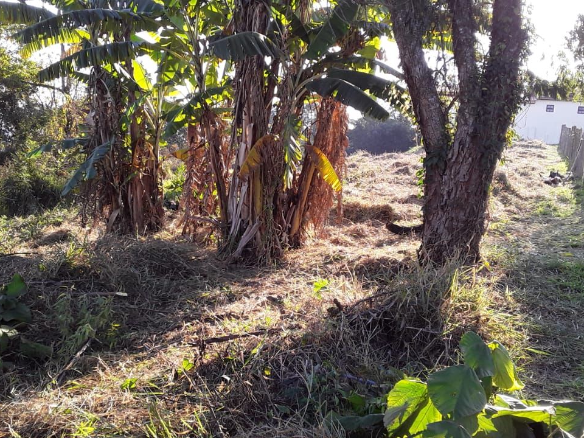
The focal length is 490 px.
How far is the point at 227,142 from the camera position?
7.72 m

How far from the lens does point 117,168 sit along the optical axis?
851cm

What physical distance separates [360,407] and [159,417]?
3.74 ft

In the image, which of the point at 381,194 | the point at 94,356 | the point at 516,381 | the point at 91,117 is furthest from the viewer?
the point at 381,194

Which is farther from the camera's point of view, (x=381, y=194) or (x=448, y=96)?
(x=381, y=194)

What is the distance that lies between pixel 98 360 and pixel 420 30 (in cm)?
482

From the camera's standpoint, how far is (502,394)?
2.48 metres

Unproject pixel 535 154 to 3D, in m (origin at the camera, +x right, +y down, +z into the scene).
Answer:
(11.58, -3.05, 23.66)

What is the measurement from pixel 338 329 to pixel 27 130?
57.0ft

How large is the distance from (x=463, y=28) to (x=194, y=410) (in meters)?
4.99

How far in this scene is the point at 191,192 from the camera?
7.76 metres

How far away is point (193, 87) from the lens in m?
9.07

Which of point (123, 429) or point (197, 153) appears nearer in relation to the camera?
point (123, 429)

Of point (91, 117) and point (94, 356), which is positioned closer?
point (94, 356)

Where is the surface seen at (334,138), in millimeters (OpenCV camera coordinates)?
(635, -1213, 7437)

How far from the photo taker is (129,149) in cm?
860

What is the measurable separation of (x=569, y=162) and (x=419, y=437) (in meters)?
19.0

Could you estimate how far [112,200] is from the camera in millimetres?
8746

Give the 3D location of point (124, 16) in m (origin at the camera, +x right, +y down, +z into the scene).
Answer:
(-2.44, -2.95, 7.14)

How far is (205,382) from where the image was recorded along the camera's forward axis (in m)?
3.31

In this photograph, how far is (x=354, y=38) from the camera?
7.20m

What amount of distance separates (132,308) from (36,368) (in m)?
1.24

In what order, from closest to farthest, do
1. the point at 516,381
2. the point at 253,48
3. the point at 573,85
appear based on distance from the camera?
the point at 516,381 < the point at 253,48 < the point at 573,85
